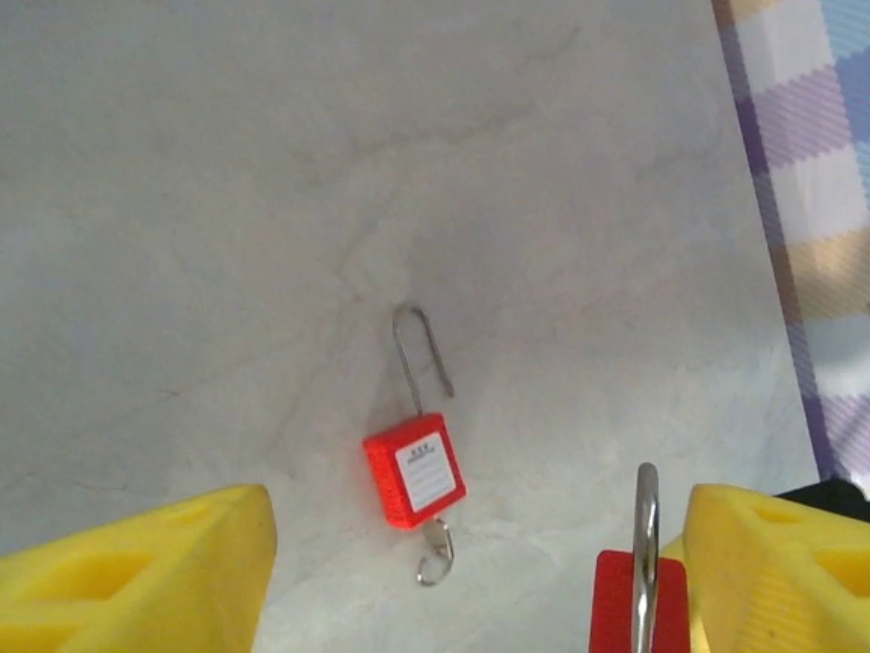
Would the key near (x=435, y=549) need a longer hook than the held padlock near (x=641, y=600) to pull it in to the camera?
Answer:
yes
If the image were rotated by 180 degrees, would the key near (x=435, y=549) lie to the left or right of the held padlock near (x=641, y=600)?
Answer:
right
A robot must reject the incorrect claim about distance to the camera. Which does it reject: the held padlock near (x=641, y=600) is nearer or the key near (x=435, y=549) is nearer?
Answer:
the key is nearer
If the left half of the photo were blacked out, could you still see the held padlock near (x=641, y=600)?
Answer:
yes
